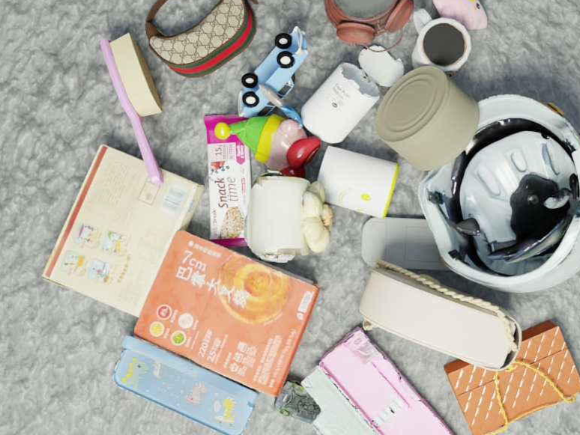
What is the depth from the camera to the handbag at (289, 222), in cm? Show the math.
Edge pixels: (279, 171), (279, 263)
True size across the view ≈ 12.5 cm
Size in pixels = 263 − 171 = 92 px
Focal length ≈ 690 px
Distance from the camera = focal length × true size / size in pixels = 690 × 12.5 / 92 = 93.8 cm
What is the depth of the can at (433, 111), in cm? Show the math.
Edge pixels: (392, 86), (464, 150)
True size across the view ≈ 13.3 cm
Size in pixels = √((464 − 392)² + (150 − 86)²) = 96 px
Distance from the camera = focal length × true size / size in pixels = 690 × 13.3 / 96 = 95.6 cm
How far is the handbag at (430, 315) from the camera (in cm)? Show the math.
Edge pixels: (364, 288), (521, 344)
True size across the view ≈ 22.1 cm
Size in pixels = √((521 − 364)² + (344 − 288)²) = 167 px
Distance from the camera = focal length × true size / size in pixels = 690 × 22.1 / 167 = 91.3 cm
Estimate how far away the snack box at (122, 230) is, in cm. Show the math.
Edge pixels: (163, 169), (102, 303)
True size across the view ≈ 21.3 cm
Size in pixels = √((163 − 102)² + (303 − 169)²) = 147 px
Distance from the camera = focal length × true size / size in pixels = 690 × 21.3 / 147 = 100.0 cm
